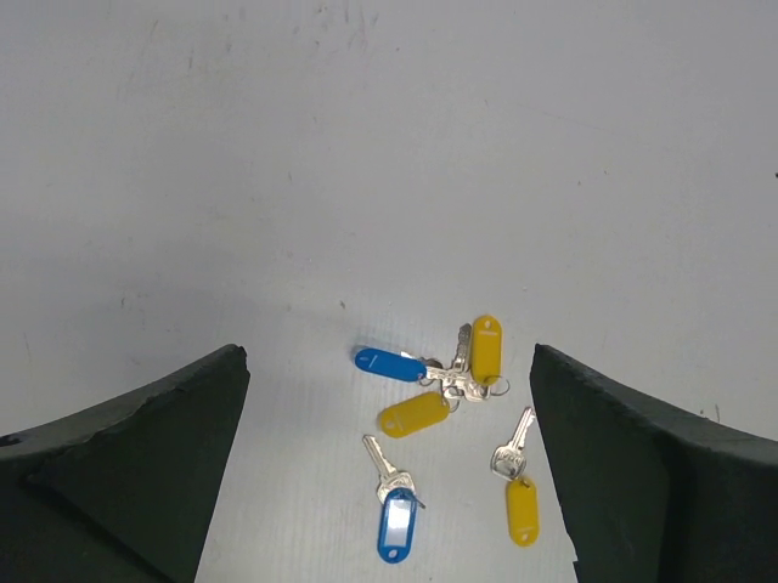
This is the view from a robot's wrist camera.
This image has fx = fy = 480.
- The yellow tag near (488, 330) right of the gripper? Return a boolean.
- True
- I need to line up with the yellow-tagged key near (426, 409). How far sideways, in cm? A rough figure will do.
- Right: 2 cm.
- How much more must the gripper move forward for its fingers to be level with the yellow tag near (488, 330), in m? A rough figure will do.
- 0.12 m.
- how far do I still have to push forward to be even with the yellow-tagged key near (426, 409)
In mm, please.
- 64 mm.
